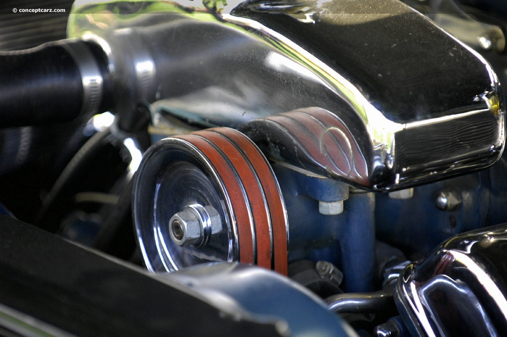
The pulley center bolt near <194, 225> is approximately 3.1 centimeters in width.
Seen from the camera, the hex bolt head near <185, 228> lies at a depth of 68.9 centimeters.
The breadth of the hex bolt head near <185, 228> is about 2.4 centimeters.
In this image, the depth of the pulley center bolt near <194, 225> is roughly 69.0 centimeters.
